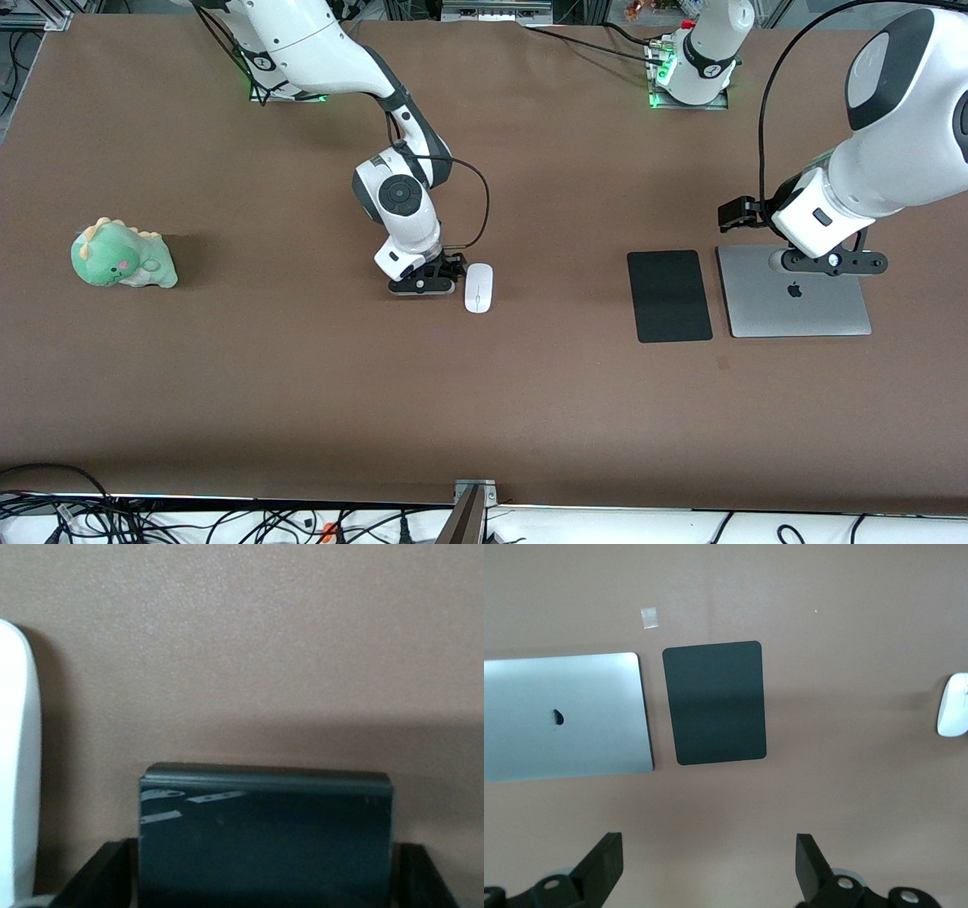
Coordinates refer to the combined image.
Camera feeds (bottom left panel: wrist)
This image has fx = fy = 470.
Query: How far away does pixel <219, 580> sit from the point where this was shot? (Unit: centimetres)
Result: 14.5 cm.
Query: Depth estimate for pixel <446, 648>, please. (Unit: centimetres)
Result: Close to 13.5 cm.
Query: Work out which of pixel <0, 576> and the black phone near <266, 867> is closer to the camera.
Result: Going with the black phone near <266, 867>.
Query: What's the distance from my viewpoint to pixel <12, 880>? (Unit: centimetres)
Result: 13.3 cm or so.
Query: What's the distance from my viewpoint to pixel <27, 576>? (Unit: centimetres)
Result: Roughly 15.6 cm.
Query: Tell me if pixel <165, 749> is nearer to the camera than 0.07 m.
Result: no
